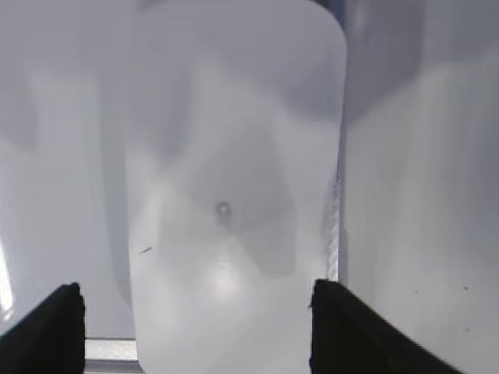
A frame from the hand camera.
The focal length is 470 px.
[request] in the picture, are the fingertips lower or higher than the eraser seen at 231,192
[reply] Lower.
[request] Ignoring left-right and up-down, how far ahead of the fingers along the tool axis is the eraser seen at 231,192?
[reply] 2.6 cm.
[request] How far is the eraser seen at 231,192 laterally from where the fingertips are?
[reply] 1.1 cm to the right.
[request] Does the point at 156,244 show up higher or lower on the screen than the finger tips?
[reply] Higher.
